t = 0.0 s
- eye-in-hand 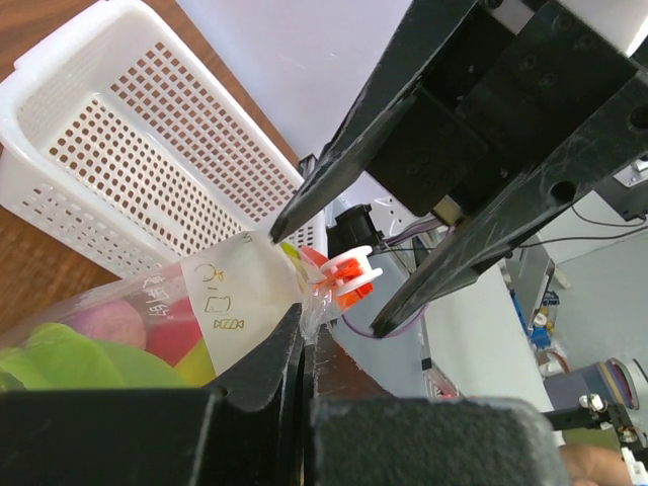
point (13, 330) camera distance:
277 mm.
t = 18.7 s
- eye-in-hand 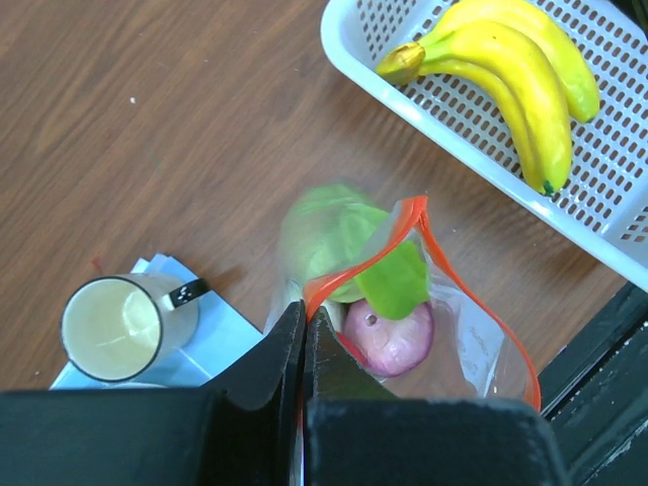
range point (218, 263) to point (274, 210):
80 mm.
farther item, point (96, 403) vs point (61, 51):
Point (61, 51).
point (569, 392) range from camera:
379 mm.
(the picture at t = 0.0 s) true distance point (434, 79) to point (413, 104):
14 mm.
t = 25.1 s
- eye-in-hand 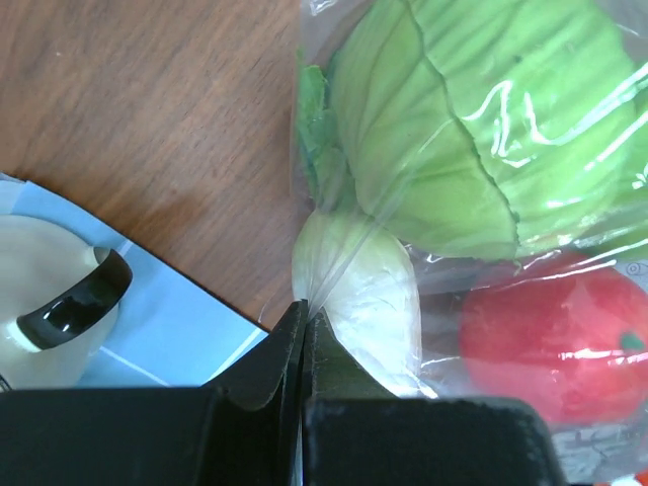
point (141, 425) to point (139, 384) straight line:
238 mm.
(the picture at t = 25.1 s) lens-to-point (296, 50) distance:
169 mm.
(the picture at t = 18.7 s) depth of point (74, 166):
415 mm.
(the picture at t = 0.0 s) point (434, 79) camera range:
173 mm.
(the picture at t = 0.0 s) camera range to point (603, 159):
135 mm.
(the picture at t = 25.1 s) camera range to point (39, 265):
161 mm.
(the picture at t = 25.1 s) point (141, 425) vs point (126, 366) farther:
Point (126, 366).
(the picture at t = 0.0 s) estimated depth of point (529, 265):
941 mm.
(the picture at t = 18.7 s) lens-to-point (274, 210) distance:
400 mm.
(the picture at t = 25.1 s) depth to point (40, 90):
172 mm.
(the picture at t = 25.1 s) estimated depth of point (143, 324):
220 mm.
